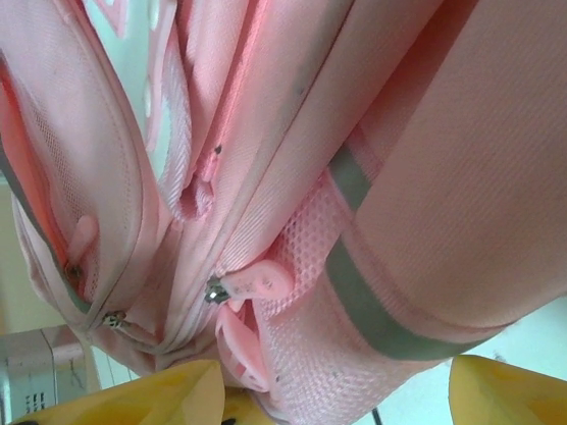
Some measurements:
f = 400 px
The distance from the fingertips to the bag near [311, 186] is 49 millimeters.
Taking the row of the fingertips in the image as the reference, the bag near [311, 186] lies above it.
